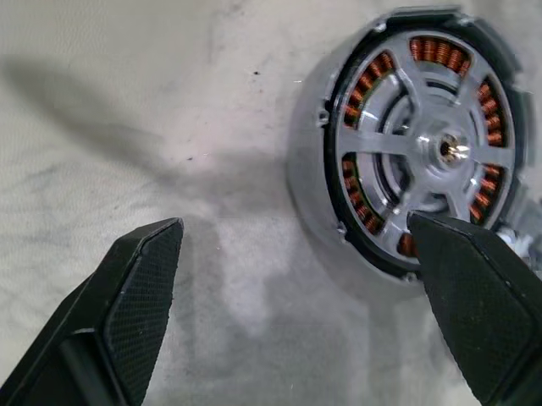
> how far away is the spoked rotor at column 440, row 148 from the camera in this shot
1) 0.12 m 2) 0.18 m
1) 0.12 m
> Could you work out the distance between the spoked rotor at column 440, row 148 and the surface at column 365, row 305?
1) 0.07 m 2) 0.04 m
1) 0.07 m
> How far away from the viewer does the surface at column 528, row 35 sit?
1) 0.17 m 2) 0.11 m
1) 0.17 m
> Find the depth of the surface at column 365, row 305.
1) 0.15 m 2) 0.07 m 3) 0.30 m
1) 0.15 m
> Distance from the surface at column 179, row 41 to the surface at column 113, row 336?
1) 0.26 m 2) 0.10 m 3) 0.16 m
2) 0.10 m
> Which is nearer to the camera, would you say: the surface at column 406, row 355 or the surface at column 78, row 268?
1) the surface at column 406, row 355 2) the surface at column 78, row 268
2) the surface at column 78, row 268
